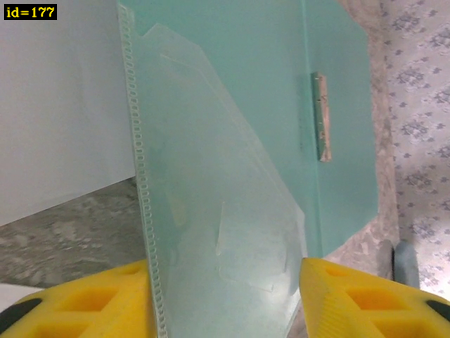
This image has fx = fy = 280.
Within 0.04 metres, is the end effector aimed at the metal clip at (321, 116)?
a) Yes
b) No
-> b
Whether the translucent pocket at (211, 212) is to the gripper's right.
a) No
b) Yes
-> a
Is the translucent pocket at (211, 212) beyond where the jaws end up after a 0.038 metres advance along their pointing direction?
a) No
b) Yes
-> b
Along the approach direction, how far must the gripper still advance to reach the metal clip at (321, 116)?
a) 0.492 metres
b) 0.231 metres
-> b
